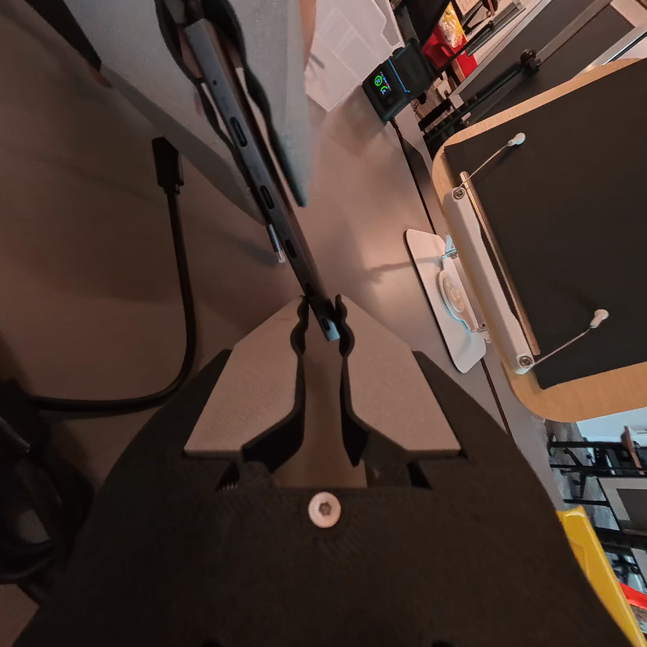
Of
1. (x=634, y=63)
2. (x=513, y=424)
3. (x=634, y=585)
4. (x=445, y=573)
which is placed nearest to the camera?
(x=445, y=573)

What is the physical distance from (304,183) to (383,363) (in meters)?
0.075

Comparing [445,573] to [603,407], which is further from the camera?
[603,407]

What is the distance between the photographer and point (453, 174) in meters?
0.312

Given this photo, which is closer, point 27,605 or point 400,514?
point 400,514

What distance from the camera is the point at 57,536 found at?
0.264ft

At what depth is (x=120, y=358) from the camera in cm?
12.5

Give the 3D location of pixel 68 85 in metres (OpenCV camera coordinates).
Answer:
(-0.137, -0.128, 0.146)

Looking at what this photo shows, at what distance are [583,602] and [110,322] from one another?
170 millimetres

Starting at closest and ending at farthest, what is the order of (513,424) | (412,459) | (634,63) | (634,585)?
(412,459)
(634,63)
(513,424)
(634,585)

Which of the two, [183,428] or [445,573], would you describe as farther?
[183,428]

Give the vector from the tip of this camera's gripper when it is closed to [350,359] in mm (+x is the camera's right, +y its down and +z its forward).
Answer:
(10, 26, -60)

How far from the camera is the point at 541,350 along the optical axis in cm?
28.5

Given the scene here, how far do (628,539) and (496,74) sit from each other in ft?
3.562

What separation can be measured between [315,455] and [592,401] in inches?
11.68

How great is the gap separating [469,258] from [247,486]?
1.040 ft

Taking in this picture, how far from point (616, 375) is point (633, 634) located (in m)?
0.201

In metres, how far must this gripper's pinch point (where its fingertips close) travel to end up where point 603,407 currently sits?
0.325

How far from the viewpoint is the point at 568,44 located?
0.574m

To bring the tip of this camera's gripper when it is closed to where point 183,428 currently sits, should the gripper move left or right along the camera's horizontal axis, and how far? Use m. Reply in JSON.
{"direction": "left", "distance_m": 0.035}

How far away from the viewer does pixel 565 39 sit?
0.575 metres

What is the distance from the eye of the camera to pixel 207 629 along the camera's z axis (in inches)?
1.47

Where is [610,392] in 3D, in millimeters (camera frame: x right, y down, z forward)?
(289, 69, 274)

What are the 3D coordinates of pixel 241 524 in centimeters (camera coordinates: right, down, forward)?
(-1.4, 3.5, 4.8)

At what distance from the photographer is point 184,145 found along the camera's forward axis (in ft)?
0.310

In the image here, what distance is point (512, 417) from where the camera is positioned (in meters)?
0.479

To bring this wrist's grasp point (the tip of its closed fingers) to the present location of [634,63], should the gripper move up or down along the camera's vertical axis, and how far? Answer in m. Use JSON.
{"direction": "up", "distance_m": 0.249}
